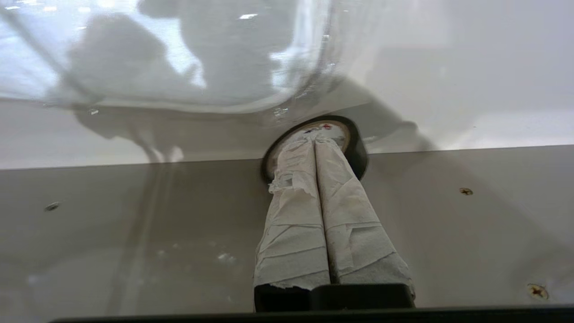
Compute the depth of the surface at (49,202) in camera coordinates. [centimeters] Just the number. 18.5
quick q: the surface at (100,214) farther from cam than the surface at (81,292)? Answer yes or no. Yes
For the log: distance between the surface at (416,140) and the surface at (81,292)? [centimeters] Just the number. 23.4
Please report the distance between the lens and the surface at (230,260). [centimeters] Just the number. 15.3
